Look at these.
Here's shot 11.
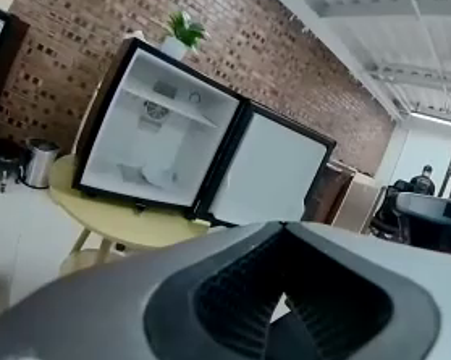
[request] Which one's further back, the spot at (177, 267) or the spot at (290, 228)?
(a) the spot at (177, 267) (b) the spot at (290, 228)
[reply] b
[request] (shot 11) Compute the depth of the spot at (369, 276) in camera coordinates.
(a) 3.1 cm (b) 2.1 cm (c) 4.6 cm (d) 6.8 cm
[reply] d
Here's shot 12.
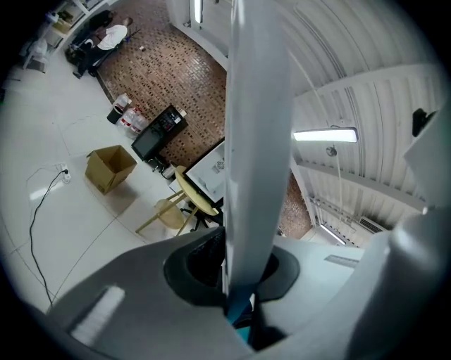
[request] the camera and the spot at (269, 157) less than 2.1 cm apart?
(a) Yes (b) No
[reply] b
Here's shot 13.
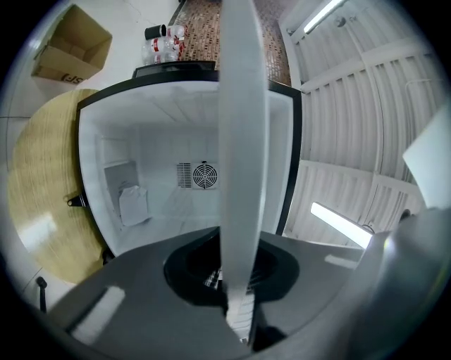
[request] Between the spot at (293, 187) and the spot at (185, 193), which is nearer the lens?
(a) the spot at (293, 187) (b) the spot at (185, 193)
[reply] a
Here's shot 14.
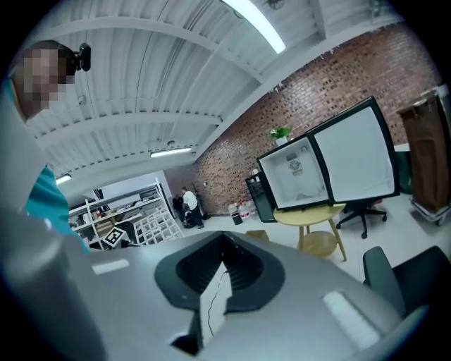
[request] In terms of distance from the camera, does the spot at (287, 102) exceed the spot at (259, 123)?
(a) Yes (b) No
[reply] b
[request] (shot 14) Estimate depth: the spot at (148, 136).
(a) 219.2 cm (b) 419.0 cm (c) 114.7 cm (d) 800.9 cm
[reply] a
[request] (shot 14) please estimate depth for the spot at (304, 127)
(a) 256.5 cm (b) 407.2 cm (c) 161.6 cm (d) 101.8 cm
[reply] c
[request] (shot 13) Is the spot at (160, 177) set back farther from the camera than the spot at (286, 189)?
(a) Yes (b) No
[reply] a
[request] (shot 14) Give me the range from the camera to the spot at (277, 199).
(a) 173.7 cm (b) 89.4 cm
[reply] b
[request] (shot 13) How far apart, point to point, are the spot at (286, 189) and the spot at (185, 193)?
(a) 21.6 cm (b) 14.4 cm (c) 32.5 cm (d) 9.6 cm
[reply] c
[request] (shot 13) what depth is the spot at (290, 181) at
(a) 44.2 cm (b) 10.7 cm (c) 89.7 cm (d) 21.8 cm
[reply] d
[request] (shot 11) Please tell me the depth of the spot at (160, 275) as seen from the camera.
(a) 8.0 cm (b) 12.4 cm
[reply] a
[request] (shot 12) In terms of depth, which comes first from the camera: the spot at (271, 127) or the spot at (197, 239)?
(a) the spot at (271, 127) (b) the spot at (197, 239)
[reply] a
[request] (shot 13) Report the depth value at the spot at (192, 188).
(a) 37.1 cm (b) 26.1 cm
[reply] a
